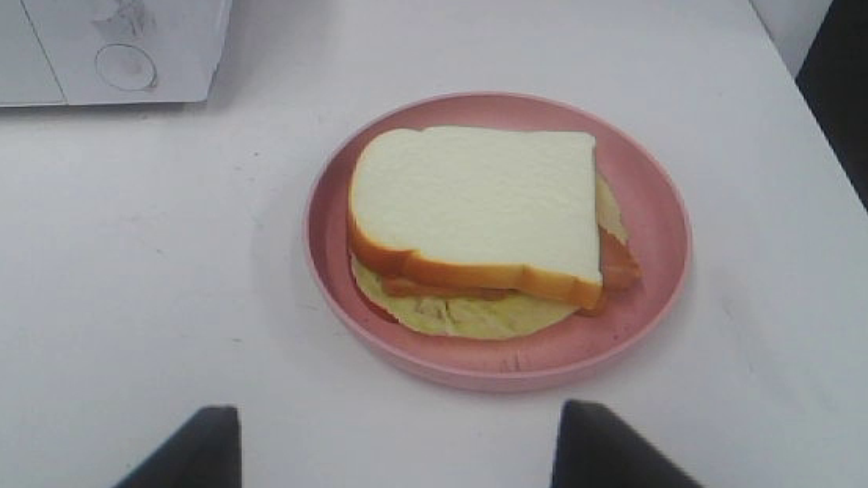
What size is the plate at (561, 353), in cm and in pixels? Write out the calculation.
Physical size ~ 20.6 cm
Edges: (306, 242), (689, 242)
Size in pixels = 689 - 306 = 383 px
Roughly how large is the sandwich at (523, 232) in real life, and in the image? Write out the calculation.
Physical size ~ 15.4 cm
Edges: (349, 232), (625, 232)
Size in pixels = 625 - 349 = 276 px
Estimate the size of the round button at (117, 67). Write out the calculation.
Physical size ~ 3.6 cm
Edges: (96, 67), (154, 67)
Size in pixels = 154 - 96 = 58 px
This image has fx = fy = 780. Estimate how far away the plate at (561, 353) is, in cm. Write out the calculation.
Distance = focal length * physical size / size in pixels = 780 * 20.6 / 383 = 42.0 cm
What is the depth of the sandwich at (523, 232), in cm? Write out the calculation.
Distance = focal length * physical size / size in pixels = 780 * 15.4 / 276 = 43.5 cm
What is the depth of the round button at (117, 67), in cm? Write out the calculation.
Distance = focal length * physical size / size in pixels = 780 * 3.6 / 58 = 48.4 cm
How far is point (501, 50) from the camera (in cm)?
58.0
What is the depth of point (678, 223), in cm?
43.1
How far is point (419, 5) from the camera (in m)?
0.618
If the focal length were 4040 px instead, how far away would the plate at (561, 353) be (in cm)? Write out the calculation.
Distance = focal length * physical size / size in pixels = 4040 * 20.6 / 383 = 217.3 cm
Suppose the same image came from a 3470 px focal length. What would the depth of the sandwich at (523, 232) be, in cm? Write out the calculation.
Distance = focal length * physical size / size in pixels = 3470 * 15.4 / 276 = 193.6 cm
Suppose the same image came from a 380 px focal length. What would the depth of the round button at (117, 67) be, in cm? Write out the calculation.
Distance = focal length * physical size / size in pixels = 380 * 3.6 / 58 = 23.6 cm
